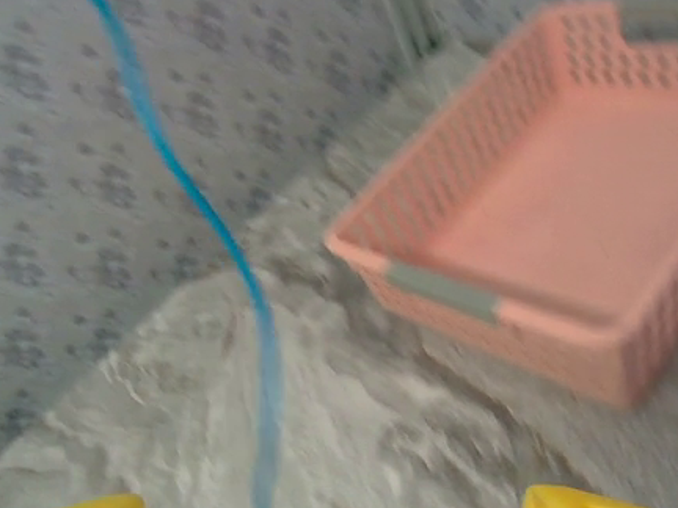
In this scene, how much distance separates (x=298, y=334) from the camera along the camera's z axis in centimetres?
48.7

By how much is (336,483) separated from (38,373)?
15.04 inches

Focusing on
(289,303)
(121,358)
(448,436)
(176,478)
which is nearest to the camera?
(448,436)

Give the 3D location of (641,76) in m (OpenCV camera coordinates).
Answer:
(0.239, -0.140, 0.494)

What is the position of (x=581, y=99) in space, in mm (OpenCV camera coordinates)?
(209, -133, 539)

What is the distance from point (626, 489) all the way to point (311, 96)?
21.60 inches

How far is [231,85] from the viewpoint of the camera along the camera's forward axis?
658 mm

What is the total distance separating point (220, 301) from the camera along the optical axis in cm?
56.1

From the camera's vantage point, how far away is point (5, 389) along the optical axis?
58.9 cm

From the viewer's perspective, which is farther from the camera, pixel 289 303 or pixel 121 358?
pixel 121 358

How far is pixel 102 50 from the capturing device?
0.565 meters

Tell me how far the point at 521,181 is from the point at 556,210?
50 millimetres

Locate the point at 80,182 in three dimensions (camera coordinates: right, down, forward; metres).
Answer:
(-0.247, -0.068, 0.584)

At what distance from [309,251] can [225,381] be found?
0.143 m

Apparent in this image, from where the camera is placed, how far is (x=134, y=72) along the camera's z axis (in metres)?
0.589

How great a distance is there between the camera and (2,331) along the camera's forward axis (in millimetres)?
573

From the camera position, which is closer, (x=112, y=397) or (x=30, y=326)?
(x=112, y=397)

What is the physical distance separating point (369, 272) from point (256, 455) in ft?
0.497

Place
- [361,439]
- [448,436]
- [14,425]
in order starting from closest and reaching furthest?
[448,436], [361,439], [14,425]

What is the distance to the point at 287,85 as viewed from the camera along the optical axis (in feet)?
2.302

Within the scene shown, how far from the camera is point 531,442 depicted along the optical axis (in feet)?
1.127

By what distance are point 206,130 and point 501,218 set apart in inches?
13.14

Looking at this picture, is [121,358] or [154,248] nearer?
[121,358]
